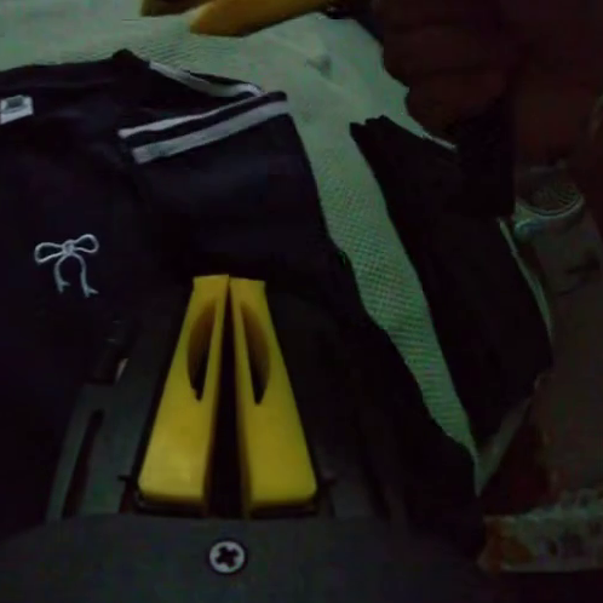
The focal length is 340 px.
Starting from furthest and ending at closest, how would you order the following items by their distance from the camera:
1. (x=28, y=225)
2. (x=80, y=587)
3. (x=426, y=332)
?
(x=426, y=332) → (x=28, y=225) → (x=80, y=587)

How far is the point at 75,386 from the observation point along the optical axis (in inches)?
6.20

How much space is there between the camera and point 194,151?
251 mm

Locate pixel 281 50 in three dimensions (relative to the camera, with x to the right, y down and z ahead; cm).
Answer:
(-1.5, -41.6, 47.4)

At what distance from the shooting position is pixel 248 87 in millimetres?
307

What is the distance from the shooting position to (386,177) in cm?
42.2

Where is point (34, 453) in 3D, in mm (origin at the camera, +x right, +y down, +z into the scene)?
(-138, 84, 132)

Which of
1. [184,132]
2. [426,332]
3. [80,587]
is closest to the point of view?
[80,587]

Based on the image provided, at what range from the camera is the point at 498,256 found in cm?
52.3

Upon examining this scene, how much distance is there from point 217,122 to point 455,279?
0.325 meters

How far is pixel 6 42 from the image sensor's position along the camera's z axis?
0.187 m

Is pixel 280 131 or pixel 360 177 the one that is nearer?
pixel 280 131

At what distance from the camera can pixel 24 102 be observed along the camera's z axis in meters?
0.175

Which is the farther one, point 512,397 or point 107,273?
point 512,397

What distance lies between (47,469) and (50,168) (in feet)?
0.657

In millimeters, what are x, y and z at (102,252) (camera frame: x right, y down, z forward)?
(-128, -33, 193)

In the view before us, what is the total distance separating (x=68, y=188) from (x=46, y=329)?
4.09 inches

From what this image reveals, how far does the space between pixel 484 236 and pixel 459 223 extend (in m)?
0.080

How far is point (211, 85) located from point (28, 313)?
26.9 cm

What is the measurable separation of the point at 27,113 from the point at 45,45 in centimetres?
13.4

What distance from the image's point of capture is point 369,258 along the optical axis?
1.180ft

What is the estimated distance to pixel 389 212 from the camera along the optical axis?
1.368ft
